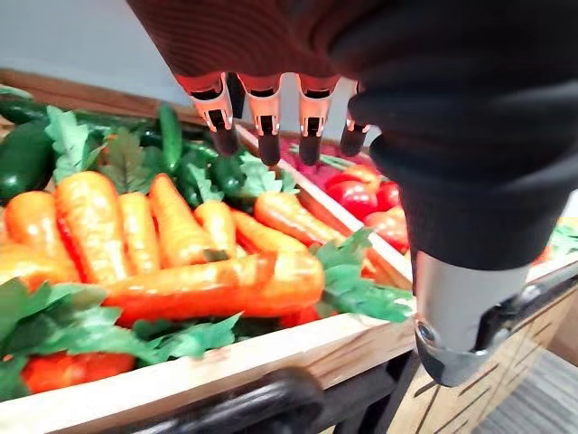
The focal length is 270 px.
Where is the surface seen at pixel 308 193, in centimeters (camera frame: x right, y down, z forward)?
(1.6, -4.4, 37.4)

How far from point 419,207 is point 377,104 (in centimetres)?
2.9

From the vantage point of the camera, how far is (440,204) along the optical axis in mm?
68

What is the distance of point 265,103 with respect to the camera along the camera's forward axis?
0.464 ft

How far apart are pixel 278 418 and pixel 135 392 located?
68 mm

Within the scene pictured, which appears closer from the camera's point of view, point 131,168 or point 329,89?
point 329,89

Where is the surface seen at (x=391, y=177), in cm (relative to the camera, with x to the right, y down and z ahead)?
(2.5, -1.3, 7.2)

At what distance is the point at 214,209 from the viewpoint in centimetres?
26.6

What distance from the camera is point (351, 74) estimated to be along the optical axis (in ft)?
0.212

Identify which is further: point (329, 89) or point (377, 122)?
point (329, 89)

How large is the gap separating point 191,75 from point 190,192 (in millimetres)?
234

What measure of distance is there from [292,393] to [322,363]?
0.106 ft

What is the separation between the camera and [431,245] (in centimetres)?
8.1

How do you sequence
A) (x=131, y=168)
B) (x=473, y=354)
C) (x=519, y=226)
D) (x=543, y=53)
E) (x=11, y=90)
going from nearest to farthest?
1. (x=543, y=53)
2. (x=519, y=226)
3. (x=473, y=354)
4. (x=131, y=168)
5. (x=11, y=90)

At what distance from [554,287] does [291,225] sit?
0.709 ft

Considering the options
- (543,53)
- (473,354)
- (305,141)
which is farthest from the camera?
(305,141)

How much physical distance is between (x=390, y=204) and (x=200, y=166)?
27.5 centimetres

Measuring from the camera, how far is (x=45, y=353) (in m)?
0.105

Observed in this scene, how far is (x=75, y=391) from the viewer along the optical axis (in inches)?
3.87

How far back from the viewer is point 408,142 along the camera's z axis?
0.064 m

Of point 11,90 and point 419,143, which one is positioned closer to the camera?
point 419,143

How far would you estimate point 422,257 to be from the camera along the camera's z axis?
3.47 inches

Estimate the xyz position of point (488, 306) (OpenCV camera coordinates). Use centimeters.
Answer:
(6.2, 2.6, 8.8)
